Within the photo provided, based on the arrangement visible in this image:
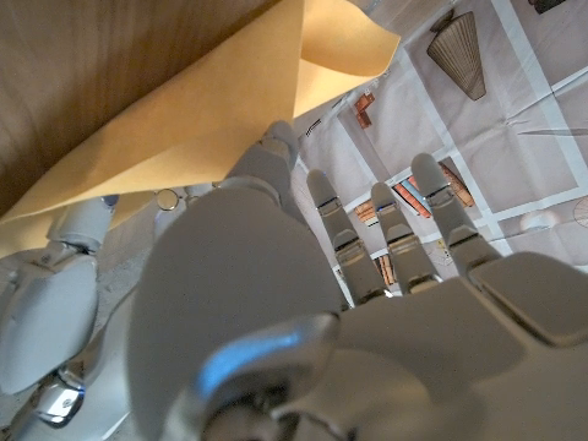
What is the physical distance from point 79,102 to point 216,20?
7.9 cm

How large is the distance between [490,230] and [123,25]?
0.629 meters

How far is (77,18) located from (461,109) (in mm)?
529

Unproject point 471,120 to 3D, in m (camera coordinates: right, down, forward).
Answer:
(0.316, -0.163, 0.460)

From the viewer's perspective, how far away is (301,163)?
0.794 metres

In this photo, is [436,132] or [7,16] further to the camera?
[436,132]

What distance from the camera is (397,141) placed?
570mm

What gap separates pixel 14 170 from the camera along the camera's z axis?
0.164m

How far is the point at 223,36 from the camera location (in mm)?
169

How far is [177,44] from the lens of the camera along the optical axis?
152 millimetres

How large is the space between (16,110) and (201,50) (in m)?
0.090

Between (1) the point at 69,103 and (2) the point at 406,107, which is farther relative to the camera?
(2) the point at 406,107

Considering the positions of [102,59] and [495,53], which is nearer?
[102,59]

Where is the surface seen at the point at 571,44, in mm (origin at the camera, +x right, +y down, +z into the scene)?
(378, -220, 341)

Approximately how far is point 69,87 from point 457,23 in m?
0.513

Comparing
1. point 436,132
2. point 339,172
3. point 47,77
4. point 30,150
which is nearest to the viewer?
point 47,77

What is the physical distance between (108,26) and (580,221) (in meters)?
0.635

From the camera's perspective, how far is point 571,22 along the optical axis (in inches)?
13.13

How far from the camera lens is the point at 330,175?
744 mm

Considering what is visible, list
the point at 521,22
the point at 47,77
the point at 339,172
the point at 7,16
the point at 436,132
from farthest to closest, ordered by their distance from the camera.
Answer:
the point at 339,172
the point at 436,132
the point at 521,22
the point at 47,77
the point at 7,16

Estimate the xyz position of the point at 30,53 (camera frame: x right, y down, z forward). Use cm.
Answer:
(-9.6, -5.6, 11.2)

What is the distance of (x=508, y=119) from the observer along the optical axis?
422mm

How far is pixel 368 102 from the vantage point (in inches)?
22.55
